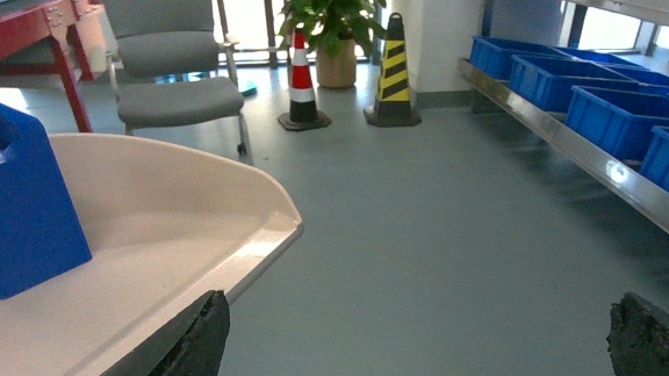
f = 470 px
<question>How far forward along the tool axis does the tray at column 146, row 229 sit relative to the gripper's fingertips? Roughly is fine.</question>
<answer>Close to 16 cm.</answer>
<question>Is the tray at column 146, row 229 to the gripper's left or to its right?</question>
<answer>I'd say left.</answer>
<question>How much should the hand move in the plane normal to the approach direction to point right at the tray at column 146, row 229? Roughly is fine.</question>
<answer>Move the gripper 15 cm to the left and 8 cm down.</answer>
